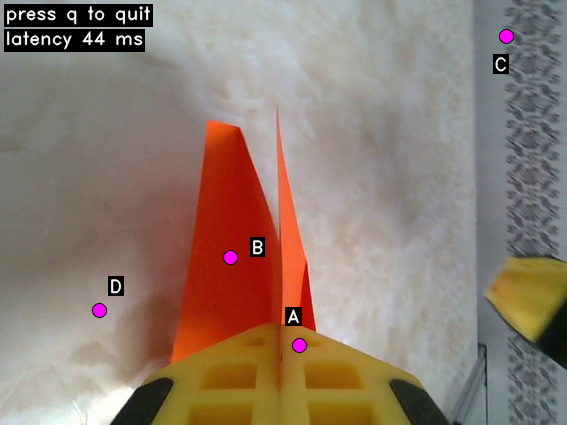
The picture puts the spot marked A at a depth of 78mm.
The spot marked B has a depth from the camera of 146mm.
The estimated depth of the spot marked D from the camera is 118mm.
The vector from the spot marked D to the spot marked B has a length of 52mm.
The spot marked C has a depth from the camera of 562mm.
